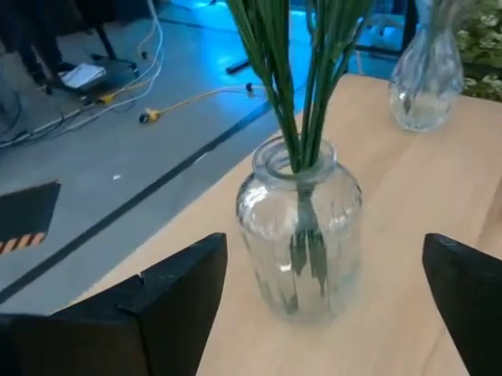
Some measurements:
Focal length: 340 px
[request] Judging by the image, how wide do you think the vase at 297,208 is? Reply in plain English.
[reply] Approximately 5.6 centimetres.
[request] Range to the vase at 297,208? Reply in plain English.
[reply] I'd estimate 14.3 centimetres.
